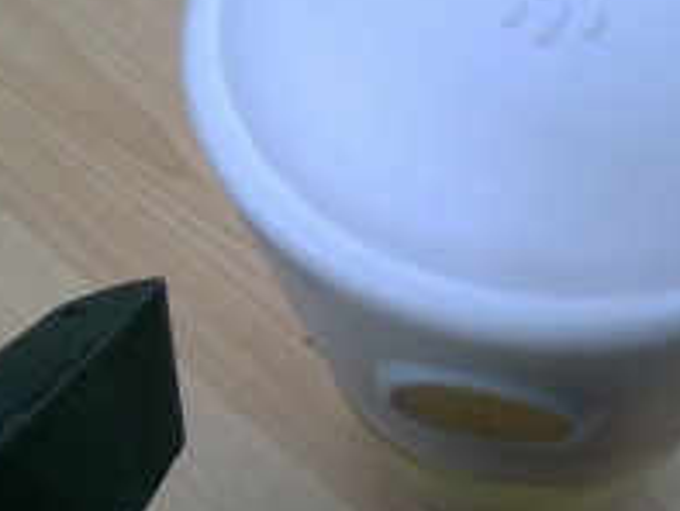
1. What is the distance between the camera and the spot at pixel (260, 381)? Answer in cm. Number only.
19.4
2. Distance, the spot at pixel (136, 198) to the spot at pixel (94, 36)? Answer in cm. Number only.
6.5
3. If I drew a straight line from the spot at pixel (250, 346) to the spot at pixel (63, 250), how long would it be? Answer in cm. Number only.
6.3
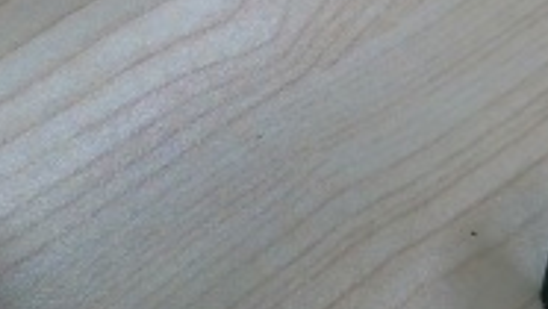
4. What is the distance between the camera and the spot at pixel (107, 298)? Answer in cm. Number only.
8.6
5. Distance, the spot at pixel (98, 22) to the spot at pixel (446, 36)? Answer in cm. Number only.
5.9
6. If I drew a straight line from the spot at pixel (381, 104) to the spot at pixel (195, 133), how long would it be? Answer in cm. Number only.
3.0
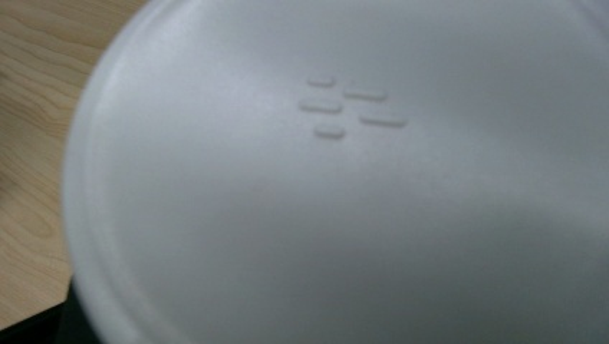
7. What is the distance between the camera and the spot at pixel (55, 99)? Answer in cm. Number only.
16.4
8. Distance, the spot at pixel (55, 99) to the spot at pixel (61, 99)? Answer in cm. Number only.
0.3
9. If I drew a straight line from the spot at pixel (52, 221) to the spot at pixel (50, 131), how long would it be? Answer in cm. Number only.
4.8
